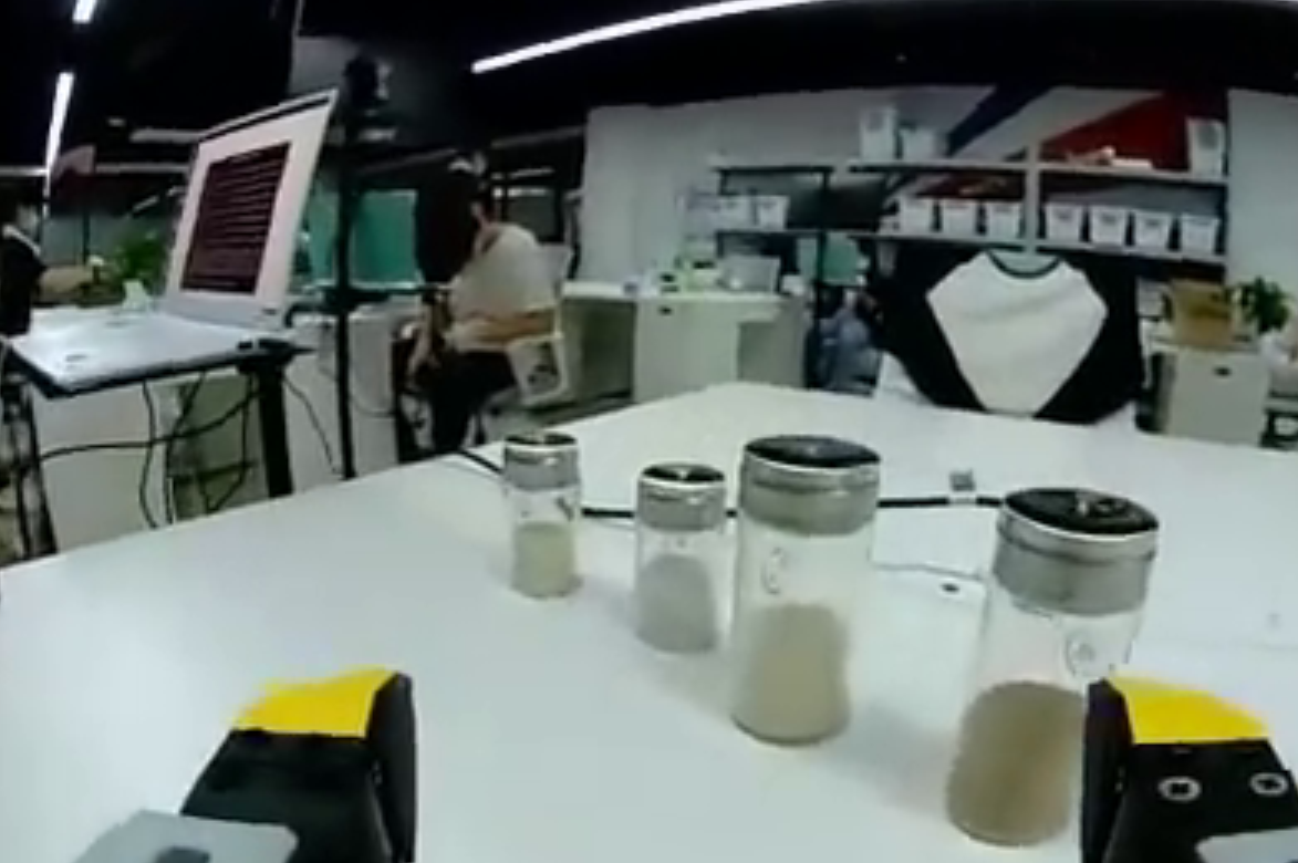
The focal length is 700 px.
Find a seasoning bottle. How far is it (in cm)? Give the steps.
Location: (805, 539)
Edges: (733, 586), (859, 592)
Apparent size = sqrt((859 - 733)^2 + (592 - 586)^2) = 126 px
Real size ≈ 4.8 cm
Distance = focal length * real size / apparent size = 700 * 4.8 / 126 = 26.7 cm
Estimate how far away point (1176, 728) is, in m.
0.079
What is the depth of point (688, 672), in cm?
31.3
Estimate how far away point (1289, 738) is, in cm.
21.7
